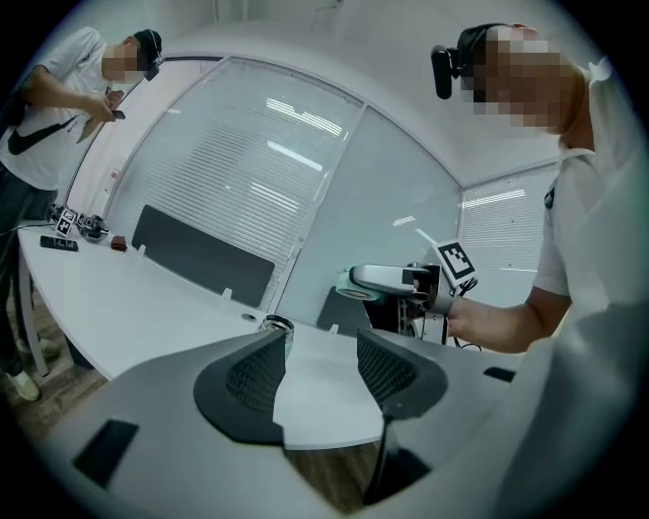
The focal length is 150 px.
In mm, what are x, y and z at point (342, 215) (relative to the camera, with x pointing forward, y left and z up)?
(850, -106, 235)

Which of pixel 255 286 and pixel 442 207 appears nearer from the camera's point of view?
pixel 255 286

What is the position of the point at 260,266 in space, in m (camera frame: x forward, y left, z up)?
(0.707, 0.306, -0.046)

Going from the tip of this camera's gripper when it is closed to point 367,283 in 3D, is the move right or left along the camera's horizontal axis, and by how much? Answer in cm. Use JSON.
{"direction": "right", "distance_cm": 4.4}

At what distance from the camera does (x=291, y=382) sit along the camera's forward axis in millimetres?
343

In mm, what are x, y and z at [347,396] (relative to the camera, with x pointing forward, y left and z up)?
(353, -70, -412)

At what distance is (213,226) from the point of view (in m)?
0.665

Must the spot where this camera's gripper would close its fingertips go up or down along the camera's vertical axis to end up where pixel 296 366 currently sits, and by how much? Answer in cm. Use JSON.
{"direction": "down", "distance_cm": 29.8}

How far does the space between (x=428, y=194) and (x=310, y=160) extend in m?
0.970

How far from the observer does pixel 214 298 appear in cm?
60.5

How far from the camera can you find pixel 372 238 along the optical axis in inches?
35.67

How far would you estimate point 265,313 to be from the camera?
0.722 meters

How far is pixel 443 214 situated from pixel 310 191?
117.0 centimetres

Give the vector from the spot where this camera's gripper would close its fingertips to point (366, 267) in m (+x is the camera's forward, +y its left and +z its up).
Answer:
(0.073, -0.045, 0.041)

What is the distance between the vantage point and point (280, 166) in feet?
2.467

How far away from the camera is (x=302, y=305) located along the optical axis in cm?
79.5

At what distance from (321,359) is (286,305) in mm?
343

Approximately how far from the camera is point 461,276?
16.7 centimetres

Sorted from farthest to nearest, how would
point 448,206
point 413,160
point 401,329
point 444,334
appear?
point 448,206 > point 413,160 > point 401,329 > point 444,334

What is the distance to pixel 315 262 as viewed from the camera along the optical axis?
0.813 metres

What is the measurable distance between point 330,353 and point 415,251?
88.6 centimetres

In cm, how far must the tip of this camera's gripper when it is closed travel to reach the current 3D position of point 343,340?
78.4

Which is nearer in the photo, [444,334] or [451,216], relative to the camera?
[444,334]

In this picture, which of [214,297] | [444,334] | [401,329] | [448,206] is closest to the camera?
[444,334]

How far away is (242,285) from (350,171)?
0.882m

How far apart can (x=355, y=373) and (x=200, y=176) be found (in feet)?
3.850
